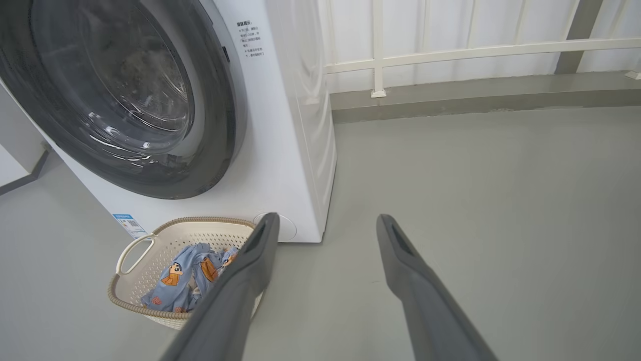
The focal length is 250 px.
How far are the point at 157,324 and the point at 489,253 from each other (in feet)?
2.422

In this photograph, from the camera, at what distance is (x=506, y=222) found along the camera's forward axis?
23.47 inches

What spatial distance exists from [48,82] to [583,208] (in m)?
1.194

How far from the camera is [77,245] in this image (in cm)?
79.0

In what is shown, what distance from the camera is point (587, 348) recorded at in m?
0.368

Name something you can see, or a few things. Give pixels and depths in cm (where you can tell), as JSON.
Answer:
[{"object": "low kerb", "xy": [475, 98], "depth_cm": 105.2}, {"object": "basket", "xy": [145, 250]}, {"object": "white railing", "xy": [475, 49], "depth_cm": 104.7}]

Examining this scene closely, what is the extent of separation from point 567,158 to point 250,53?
942mm

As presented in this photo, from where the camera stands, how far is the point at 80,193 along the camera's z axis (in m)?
1.093

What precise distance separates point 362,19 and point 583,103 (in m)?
0.960

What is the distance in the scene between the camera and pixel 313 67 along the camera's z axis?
22.28 inches

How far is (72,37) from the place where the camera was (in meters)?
0.430

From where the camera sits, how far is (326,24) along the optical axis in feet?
3.649

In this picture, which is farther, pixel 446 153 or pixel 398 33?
pixel 398 33

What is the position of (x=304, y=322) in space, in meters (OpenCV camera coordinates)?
(-0.032, 0.278, 0.489)

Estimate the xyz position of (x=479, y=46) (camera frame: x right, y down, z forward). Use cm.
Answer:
(68.3, -57.6, 105.4)

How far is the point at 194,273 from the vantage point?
1.732ft

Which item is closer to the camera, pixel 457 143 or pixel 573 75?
pixel 457 143

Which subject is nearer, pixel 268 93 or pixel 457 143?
pixel 268 93
